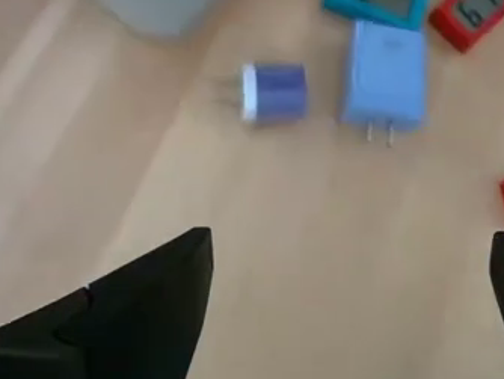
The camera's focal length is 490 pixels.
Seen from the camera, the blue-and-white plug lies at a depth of 10 inches.
